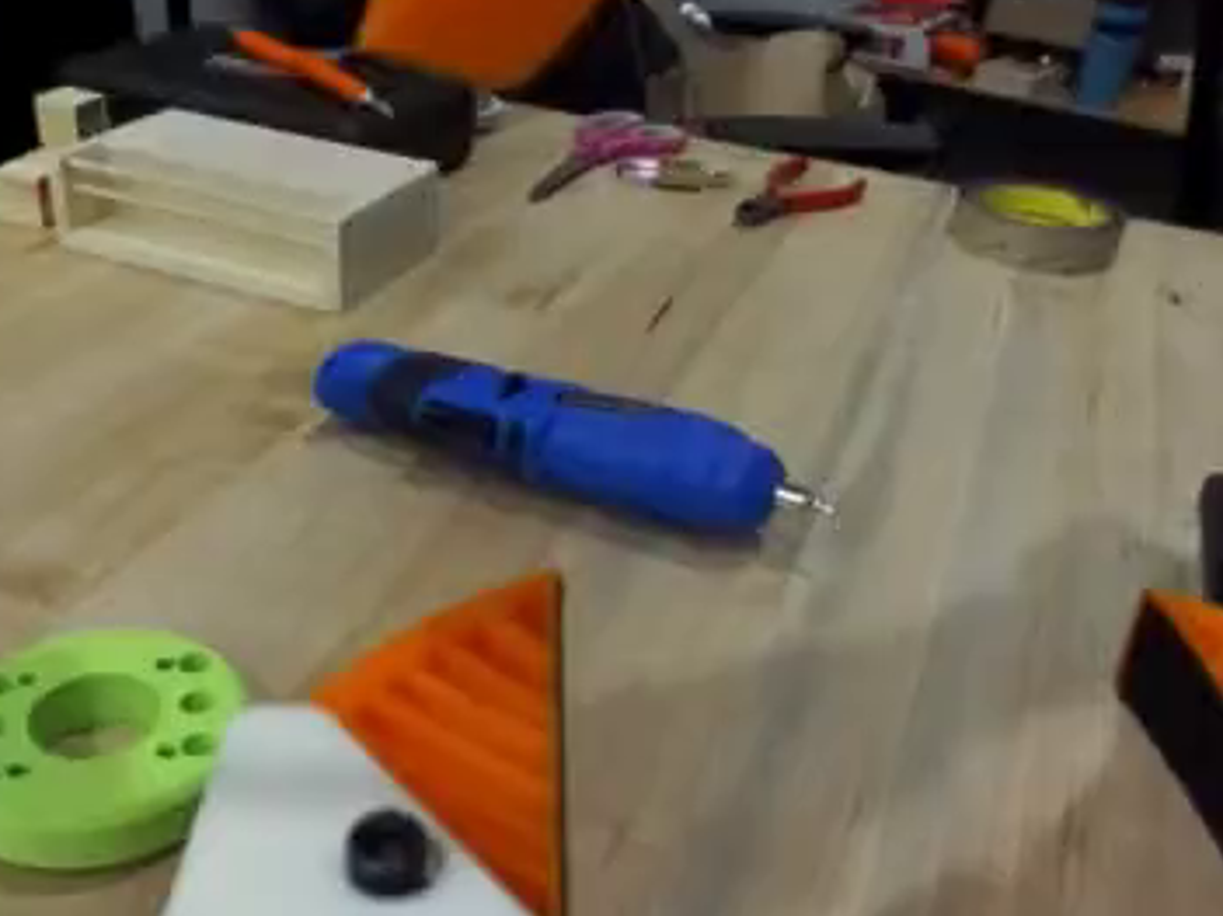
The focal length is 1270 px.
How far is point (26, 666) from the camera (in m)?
0.389
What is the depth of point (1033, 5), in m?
2.261
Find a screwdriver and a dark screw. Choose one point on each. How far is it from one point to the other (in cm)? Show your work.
Screwdriver: at (649, 461), depth ~ 49.5 cm
Dark screw: at (388, 844), depth ~ 15.5 cm
Offset in the image plane ~ 8.8 cm
Depth offset = 49.5 - 15.5 = 34.0 cm
Straight-line distance = sqrt(offset in the image plane**2 + depth offset**2) = sqrt(8.8**2 + 34.0**2) = 35.1 cm
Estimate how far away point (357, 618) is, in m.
0.453
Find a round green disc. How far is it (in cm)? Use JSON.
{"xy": [78, 733], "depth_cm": 39.1}
